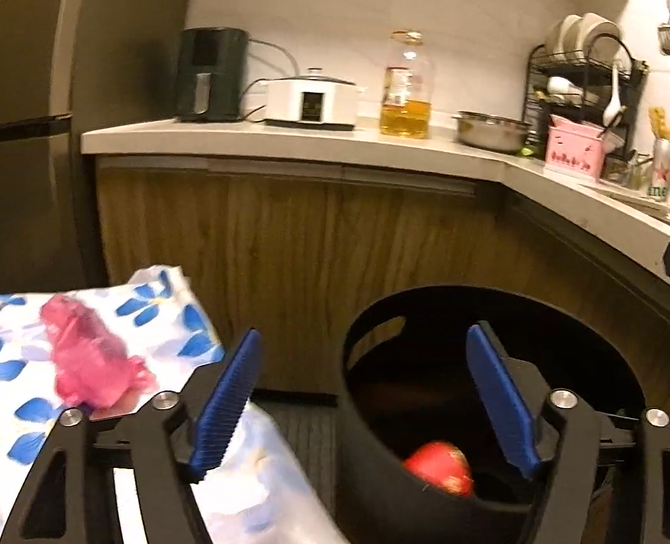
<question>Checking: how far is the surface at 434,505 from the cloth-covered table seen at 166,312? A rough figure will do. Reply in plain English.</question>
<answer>The surface at 434,505 and the cloth-covered table seen at 166,312 sit about 330 mm from each other.</answer>
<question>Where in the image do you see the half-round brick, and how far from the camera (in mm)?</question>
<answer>I'd need a view that shows the half-round brick, and this one doesn't.</answer>
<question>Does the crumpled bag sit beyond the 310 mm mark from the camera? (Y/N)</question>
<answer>N</answer>
